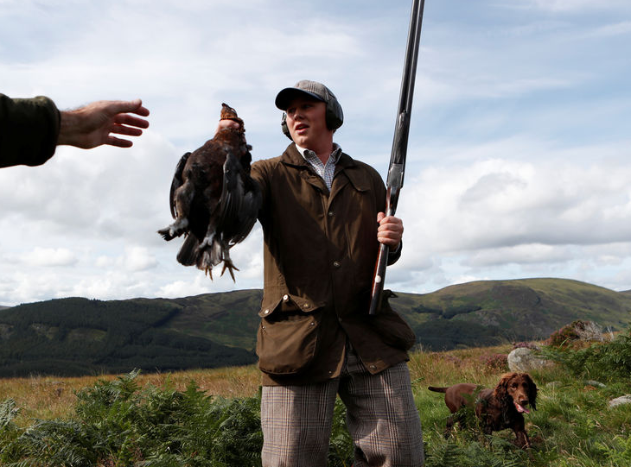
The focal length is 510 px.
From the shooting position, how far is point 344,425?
454cm

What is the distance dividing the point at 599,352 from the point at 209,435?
20.0 feet

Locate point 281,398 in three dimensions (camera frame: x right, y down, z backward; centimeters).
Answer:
(-21, 102, -315)

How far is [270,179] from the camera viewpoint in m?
3.39

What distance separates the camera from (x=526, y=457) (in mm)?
5258

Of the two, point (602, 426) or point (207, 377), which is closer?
point (602, 426)

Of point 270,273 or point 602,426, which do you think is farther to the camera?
point 602,426

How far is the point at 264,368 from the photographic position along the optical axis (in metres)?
3.14

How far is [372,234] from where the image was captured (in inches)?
138

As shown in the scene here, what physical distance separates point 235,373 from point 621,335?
10.3 meters

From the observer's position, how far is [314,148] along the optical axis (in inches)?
141

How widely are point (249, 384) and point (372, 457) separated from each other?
7.94 metres

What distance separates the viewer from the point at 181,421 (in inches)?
188

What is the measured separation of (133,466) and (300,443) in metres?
2.31

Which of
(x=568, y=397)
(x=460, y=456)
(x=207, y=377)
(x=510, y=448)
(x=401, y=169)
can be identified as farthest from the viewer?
(x=207, y=377)

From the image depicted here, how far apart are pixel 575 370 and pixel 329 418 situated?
664cm

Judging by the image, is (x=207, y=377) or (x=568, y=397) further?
(x=207, y=377)

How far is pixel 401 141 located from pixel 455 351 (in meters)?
12.8

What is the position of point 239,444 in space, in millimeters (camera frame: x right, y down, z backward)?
(-672, 1848, -4476)

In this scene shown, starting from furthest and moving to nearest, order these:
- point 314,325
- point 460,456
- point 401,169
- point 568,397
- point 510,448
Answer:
point 568,397 → point 510,448 → point 460,456 → point 401,169 → point 314,325

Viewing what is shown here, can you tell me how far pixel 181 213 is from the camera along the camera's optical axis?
2530 mm

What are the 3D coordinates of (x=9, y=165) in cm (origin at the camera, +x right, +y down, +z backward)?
(-126, -28, -206)

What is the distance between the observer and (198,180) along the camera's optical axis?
2.57 meters
